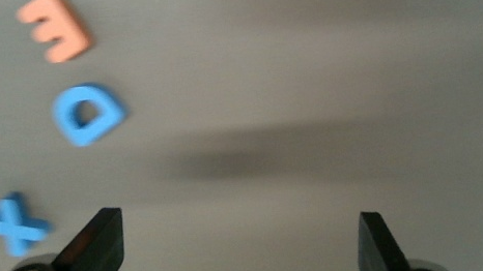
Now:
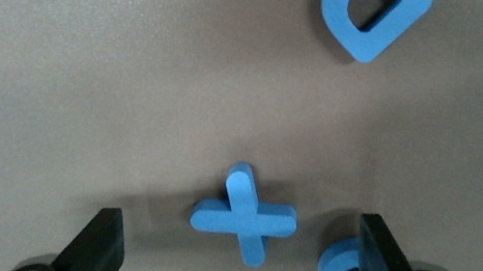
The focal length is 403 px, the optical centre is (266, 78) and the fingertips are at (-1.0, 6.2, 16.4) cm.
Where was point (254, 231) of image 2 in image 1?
[17, 235]
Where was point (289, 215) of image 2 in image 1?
[43, 228]
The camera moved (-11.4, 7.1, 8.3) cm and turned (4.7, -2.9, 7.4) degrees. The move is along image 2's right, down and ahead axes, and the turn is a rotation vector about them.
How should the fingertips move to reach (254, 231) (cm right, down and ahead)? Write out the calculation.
Same point in image 1: (17, 235)
Lens distortion: small
With the camera's turn undone = (17, 235) rotated by (-4.7, 2.9, -7.4) degrees = (60, 299)
Disparity in x = 60 - 254 = -194 px
Pixels from centre = 60 - 266 = -206 px
Depth = (focal length * move right - pixels from centre * move ahead) / disparity = (403 * (-11.4) - (-206) * 8.3) / (-194) = (-4594.2 - (-1709.8)) / (-194) = -2884.4 / (-194) = 14.9 cm
Right of the camera = (x - centre x) * depth / focal length = (254 - 266) * 14.9 / 403 = -0.4 cm
Down from the camera = (y - centre y) * depth / focal length = (231 - 78) * 14.9 / 403 = 5.7 cm
Offset = (right, down, depth) - fingertips = (-0.4, 5.7, 14.9) - (-1.0, 6.2, 16.4) = (0.6, -0.5, -1.5) cm
Would the fingertips close on that exact spot? yes
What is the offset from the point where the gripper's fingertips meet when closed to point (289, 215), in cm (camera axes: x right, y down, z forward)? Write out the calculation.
Same point in image 1: (43, 228)
Lens distortion: small
With the camera's turn undone = (43, 228) rotated by (-4.7, 2.9, -7.4) degrees = (85, 289)
Disparity in x = 85 - 289 = -204 px
Pixels from centre = 85 - 266 = -181 px
Depth = (focal length * move right - pixels from centre * move ahead) / disparity = (403 * (-11.4) - (-181) * 8.3) / (-204) = (-4594.2 - (-1502.3)) / (-204) = -3091.9 / (-204) = 15.2 cm
Right of the camera = (x - centre x) * depth / focal length = (289 - 266) * 15.2 / 403 = 0.9 cm
Down from the camera = (y - centre y) * depth / focal length = (215 - 78) * 15.2 / 403 = 5.2 cm
Offset = (right, down, depth) - fingertips = (0.9, 5.2, 15.2) - (-1.0, 6.2, 16.4) = (1.9, -1.0, -1.2) cm
Would the fingertips close on that exact spot? maybe
